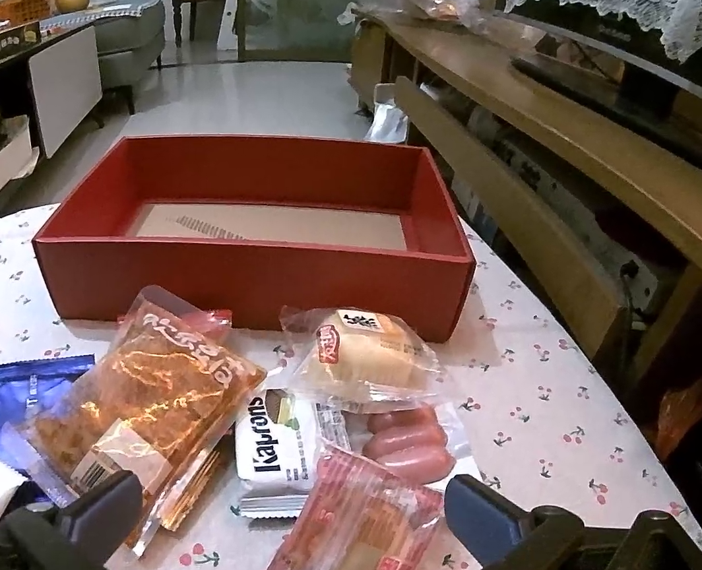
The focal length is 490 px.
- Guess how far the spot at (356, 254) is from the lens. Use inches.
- 11.5 inches.
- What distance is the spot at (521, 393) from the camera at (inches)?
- 12.2 inches.
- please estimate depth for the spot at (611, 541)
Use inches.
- 2.9 inches.
